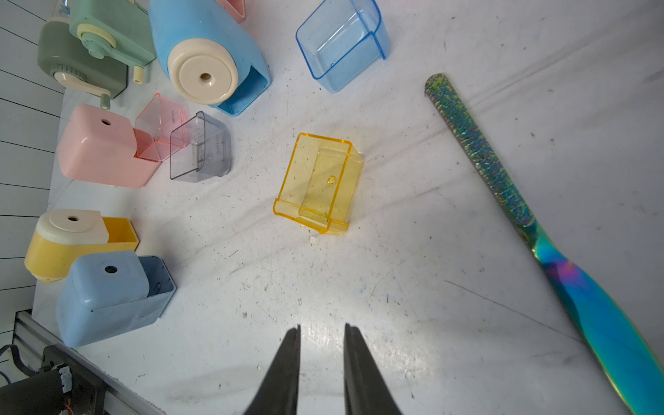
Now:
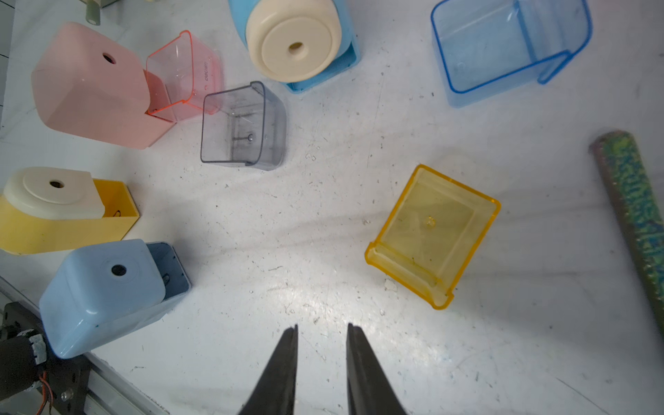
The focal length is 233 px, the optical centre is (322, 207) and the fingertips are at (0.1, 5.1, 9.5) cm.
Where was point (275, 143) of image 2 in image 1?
[225, 156]
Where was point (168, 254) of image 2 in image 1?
[158, 265]
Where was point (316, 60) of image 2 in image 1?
[225, 83]
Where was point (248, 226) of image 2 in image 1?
[213, 225]
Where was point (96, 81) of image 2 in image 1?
[95, 137]
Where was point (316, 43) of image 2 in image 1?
[218, 72]
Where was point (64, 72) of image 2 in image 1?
[75, 136]
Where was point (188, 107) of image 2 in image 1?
[162, 145]
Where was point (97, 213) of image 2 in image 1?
[103, 239]
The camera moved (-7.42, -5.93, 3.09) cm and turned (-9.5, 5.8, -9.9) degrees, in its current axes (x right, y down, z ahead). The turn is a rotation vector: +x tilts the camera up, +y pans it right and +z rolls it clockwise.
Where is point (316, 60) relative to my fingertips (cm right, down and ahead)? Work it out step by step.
In image 1: (225, 83)
Lens distortion: small
With the camera's turn undone = (225, 83) rotated by (9.5, -5.8, 9.9) degrees = (213, 0)
Shift in x = 213 − 316 = -103 px
Pixels from centre = 213 − 322 = -109 px
Depth = (focal length × move right − pixels from centre × move ahead) / shift = (233 × (-7.42) − (-109) × 3.09) / (-103) = (-1728.86 − (-336.81)) / (-103) = -1392.05 / (-103) = 13.5 cm
Right of the camera ≈ -0.3 cm
Down from the camera ≈ -8.0 cm
From the fingertips = (right, down, depth) − fingertips = (-0.3, -8.0, 13.5) − (0.1, 5.1, 9.5) = (-0.4, -13.1, 4.0) cm
Would closing now pinch that exact spot? no
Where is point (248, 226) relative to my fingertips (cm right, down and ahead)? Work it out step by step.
In image 1: (213, 225)
Lens distortion: small
With the camera's turn undone = (213, 225) rotated by (9.5, -5.8, 9.9) degrees = (184, 164)
Shift in x = 184 − 248 = -64 px
Pixels from centre = 184 − 322 = -138 px
Depth = (focal length × move right − pixels from centre × move ahead) / shift = (233 × (-7.42) − (-138) × 3.09) / (-64) = (-1728.86 − (-426.42)) / (-64) = -1302.44 / (-64) = 20.4 cm
Right of the camera ≈ -6.4 cm
Down from the camera ≈ 1.5 cm
From the fingertips = (right, down, depth) − fingertips = (-6.4, 1.5, 20.4) − (0.1, 5.1, 9.5) = (-6.5, -3.6, 10.9) cm
Would closing now pinch that exact spot? no
